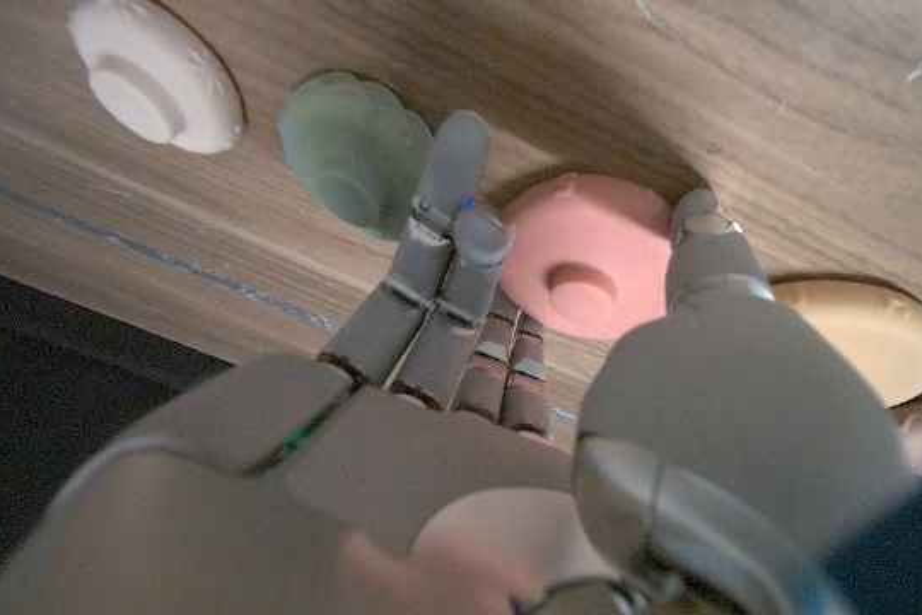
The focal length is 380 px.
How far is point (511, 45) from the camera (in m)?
0.107
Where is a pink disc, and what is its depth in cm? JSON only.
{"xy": [586, 257], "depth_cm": 13.3}
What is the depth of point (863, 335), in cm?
13.6
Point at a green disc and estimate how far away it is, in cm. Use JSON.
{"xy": [352, 151], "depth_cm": 12.6}
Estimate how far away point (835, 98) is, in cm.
9.7
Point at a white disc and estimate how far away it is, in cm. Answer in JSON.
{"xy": [152, 74], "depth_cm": 12.7}
